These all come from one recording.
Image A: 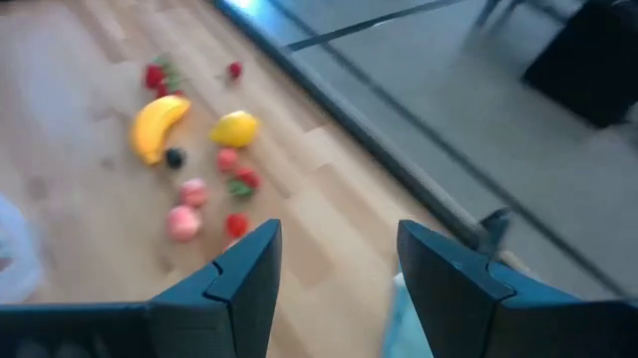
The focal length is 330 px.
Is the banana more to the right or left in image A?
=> left
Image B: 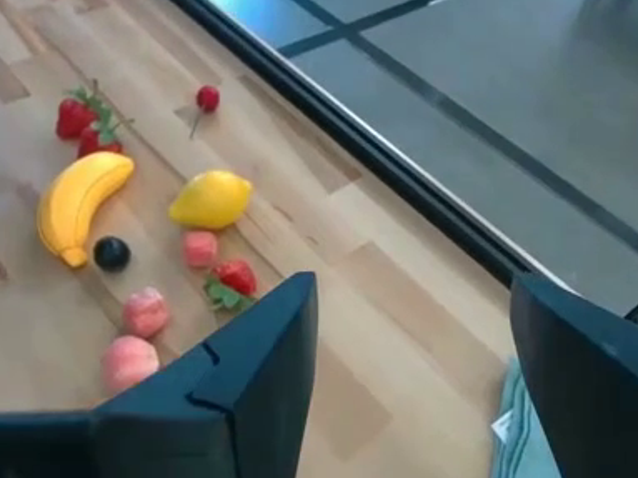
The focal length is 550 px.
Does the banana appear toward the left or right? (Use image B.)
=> left
